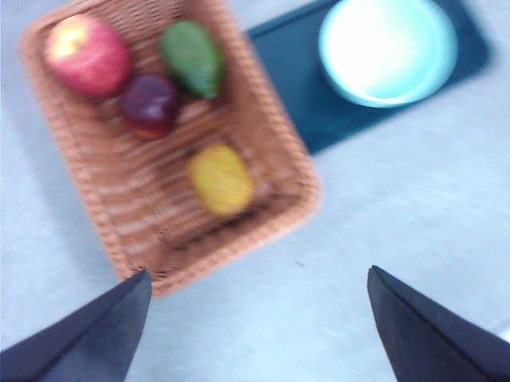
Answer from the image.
what's the x/y/z offset of the golden fruit from the fingertips in centimetres? camera axes: x right, y down, z forward
-3.9, -4.0, 21.2
